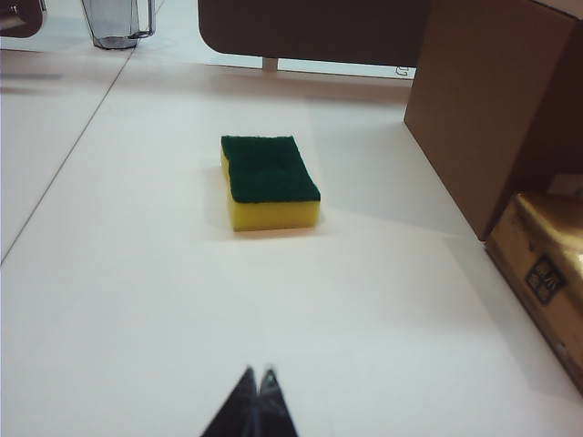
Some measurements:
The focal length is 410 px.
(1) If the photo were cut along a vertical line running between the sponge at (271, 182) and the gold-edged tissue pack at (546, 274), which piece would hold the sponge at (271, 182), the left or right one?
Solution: Left
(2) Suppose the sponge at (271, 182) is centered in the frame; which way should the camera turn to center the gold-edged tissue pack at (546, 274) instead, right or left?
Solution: Right
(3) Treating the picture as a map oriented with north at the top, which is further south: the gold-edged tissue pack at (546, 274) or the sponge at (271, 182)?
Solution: The gold-edged tissue pack
